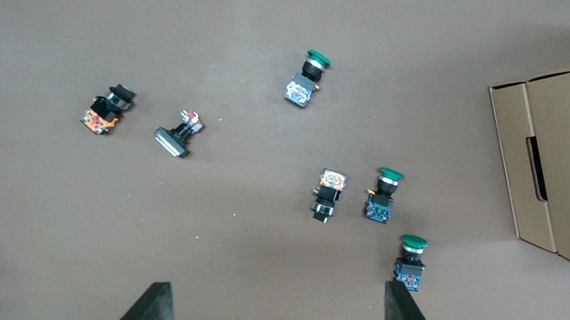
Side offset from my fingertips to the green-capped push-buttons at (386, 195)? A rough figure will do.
14 cm to the right.

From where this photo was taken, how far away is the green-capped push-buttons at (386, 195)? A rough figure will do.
53 cm.

